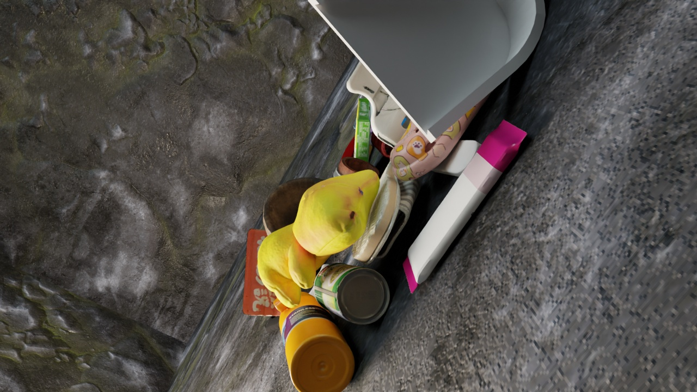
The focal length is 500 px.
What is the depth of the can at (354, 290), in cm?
63.1
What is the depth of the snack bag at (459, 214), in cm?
52.4
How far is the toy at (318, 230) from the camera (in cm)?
63.7
